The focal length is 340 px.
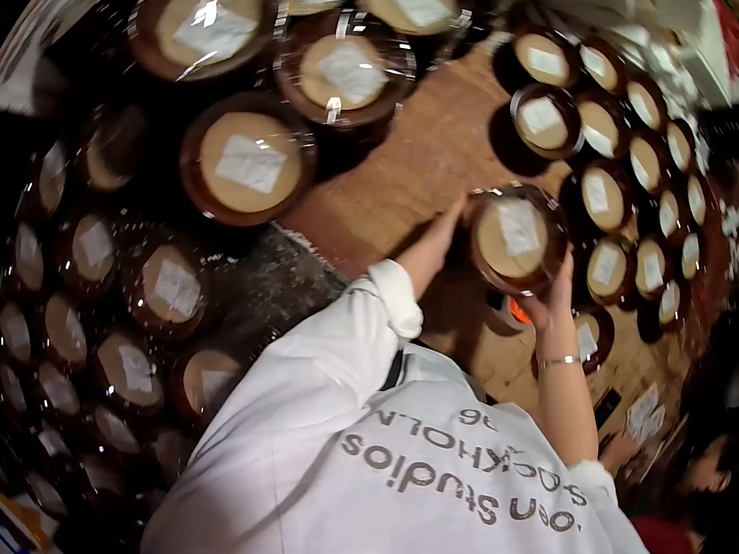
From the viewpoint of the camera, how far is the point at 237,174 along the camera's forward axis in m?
0.365

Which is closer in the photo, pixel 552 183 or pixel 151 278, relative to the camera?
pixel 151 278

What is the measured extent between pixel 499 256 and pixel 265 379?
33.1 cm

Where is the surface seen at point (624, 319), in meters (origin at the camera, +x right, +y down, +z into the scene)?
(0.601, 0.100, 0.642)

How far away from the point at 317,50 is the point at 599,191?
1.863 feet

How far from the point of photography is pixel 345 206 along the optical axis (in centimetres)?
57.4

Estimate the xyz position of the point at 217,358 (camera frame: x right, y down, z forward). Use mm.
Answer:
(-192, 103, 394)

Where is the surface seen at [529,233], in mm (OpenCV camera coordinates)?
(223, -60, 439)

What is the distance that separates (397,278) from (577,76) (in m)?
0.572

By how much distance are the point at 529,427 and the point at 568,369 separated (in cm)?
12.2

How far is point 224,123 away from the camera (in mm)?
329

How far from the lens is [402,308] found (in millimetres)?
359

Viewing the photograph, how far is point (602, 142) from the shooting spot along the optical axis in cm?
51.8

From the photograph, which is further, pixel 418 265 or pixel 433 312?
pixel 433 312

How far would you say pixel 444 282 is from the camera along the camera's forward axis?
0.592 m

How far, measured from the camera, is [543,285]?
1.386 feet

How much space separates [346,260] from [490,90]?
16.70 inches

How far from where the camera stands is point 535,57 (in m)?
0.500

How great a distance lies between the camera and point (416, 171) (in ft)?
1.900

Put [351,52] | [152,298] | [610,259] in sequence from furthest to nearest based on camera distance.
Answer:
[610,259] > [152,298] > [351,52]

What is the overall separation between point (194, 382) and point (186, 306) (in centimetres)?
10.2

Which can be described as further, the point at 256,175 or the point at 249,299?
the point at 249,299

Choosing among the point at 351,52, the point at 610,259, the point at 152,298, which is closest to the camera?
the point at 351,52
